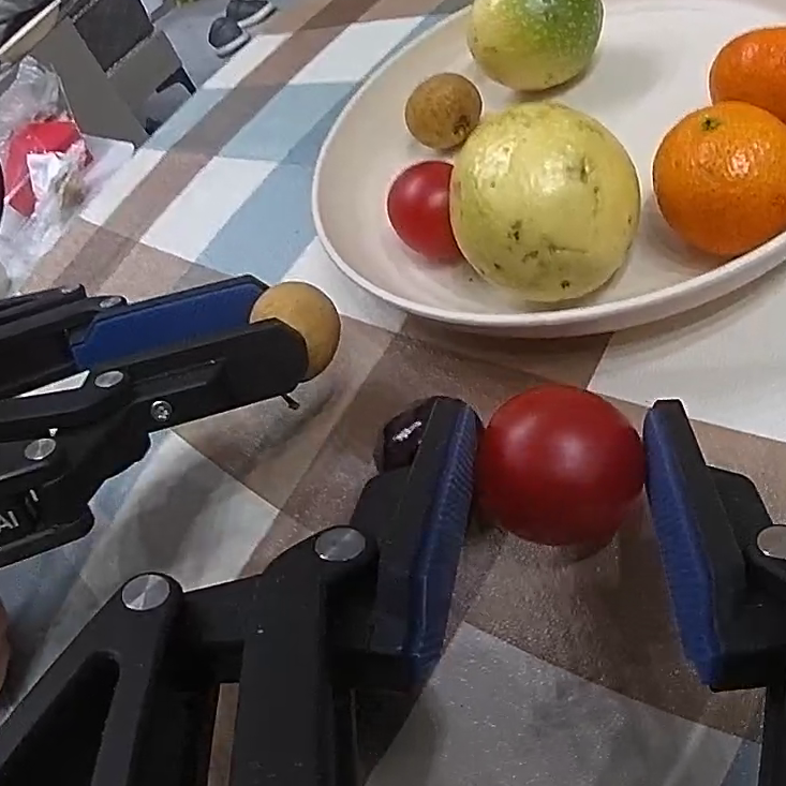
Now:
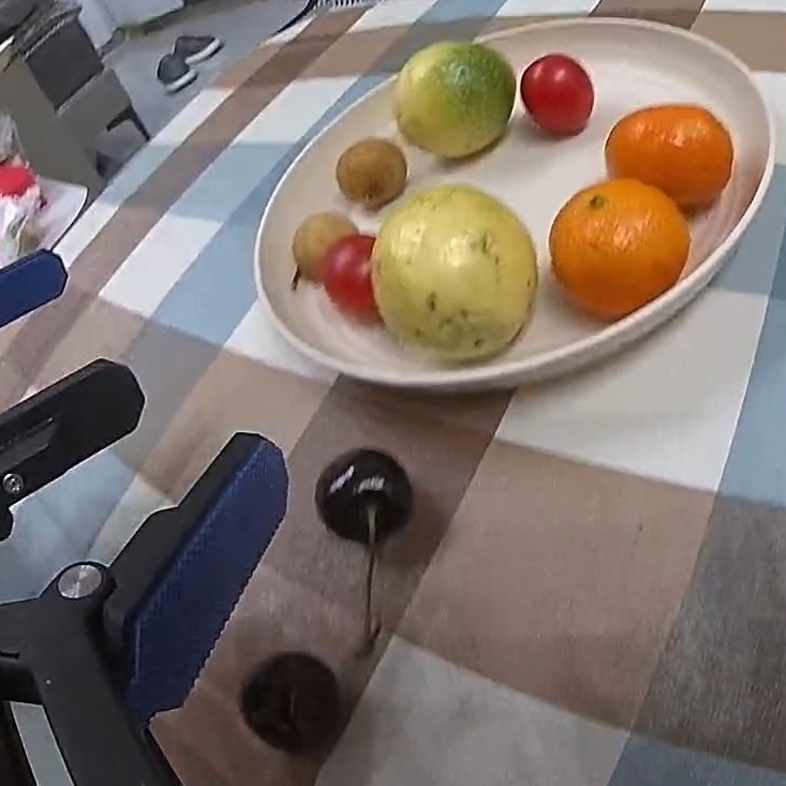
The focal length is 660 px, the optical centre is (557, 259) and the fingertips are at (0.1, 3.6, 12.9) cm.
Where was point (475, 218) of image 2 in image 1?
[573, 137]
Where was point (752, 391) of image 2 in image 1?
out of view
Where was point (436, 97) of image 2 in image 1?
[517, 21]
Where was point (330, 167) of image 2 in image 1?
[397, 103]
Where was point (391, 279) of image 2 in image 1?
[472, 204]
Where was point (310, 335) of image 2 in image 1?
[373, 273]
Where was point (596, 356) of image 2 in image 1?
[705, 299]
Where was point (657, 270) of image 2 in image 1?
[777, 203]
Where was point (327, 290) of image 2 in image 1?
[393, 224]
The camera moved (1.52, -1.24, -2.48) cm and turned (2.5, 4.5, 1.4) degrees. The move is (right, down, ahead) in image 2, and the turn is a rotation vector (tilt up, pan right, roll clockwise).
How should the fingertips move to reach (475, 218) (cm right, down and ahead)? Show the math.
Same point in image 1: (573, 137)
Lens distortion: small
With the camera's turn undone = (573, 137) rotated by (-2.5, -4.5, -1.4) degrees = (519, 167)
Disparity in y = 167 - 218 = -51 px
Pixels from centre = 167 - 259 = -92 px
Depth = (focal length × move down - pixels from centre × move ahead) / disparity = (660 × (-1.24) - (-92) × (-2.48)) / (-51) = (-818.4 - 228.16) / (-51) = -1046.56 / (-51) = 20.5 cm
Right of the camera = (x - centre x) × depth / focal length = (475 - 557) × 20.5 / 660 = -2.5 cm
Down from the camera = (y - centre y) × depth / focal length = (218 - 259) × 20.5 / 660 = -1.3 cm
Offset = (right, down, depth) - fingertips = (-2.5, -1.3, 20.5) - (0.1, 3.6, 12.9) = (-2.6, -4.9, 7.6) cm
Between the fingers? no
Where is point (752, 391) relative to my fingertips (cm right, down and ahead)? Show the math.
Same point in image 1: out of view, so can't triangulate
Depth ≈ 19.1 cm
Right of the camera ≈ 5.9 cm
Down from the camera ≈ 4.0 cm
Offset = (right, down, depth) - fingertips = (5.9, 4.0, 19.1) - (0.1, 3.6, 12.9) = (5.8, 0.4, 6.2) cm
Between the fingers? no
